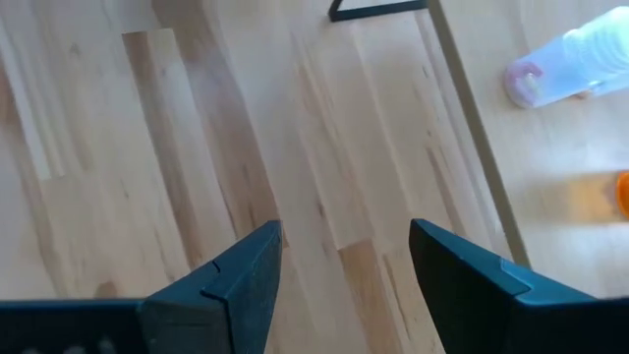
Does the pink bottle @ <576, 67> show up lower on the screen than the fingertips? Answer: no
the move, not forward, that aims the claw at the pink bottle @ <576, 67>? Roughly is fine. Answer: 0.13 meters right, then 0.05 meters up
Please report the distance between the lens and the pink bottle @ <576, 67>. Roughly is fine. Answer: 0.17 meters
